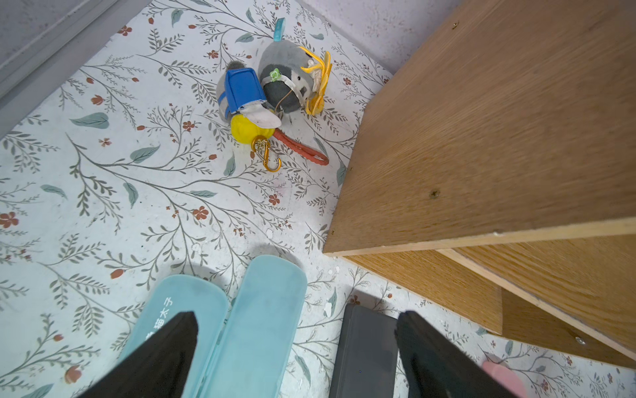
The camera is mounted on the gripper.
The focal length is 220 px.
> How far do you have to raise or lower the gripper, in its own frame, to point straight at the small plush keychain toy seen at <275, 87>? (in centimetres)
7.7 centimetres up
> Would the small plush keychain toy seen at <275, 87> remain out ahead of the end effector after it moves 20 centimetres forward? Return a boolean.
true
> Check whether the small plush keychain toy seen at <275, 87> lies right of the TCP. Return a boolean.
false
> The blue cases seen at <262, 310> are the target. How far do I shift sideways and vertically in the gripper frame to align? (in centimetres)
4.2 centimetres left, then 11.7 centimetres down
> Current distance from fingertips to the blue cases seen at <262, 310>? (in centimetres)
around 15.6 centimetres
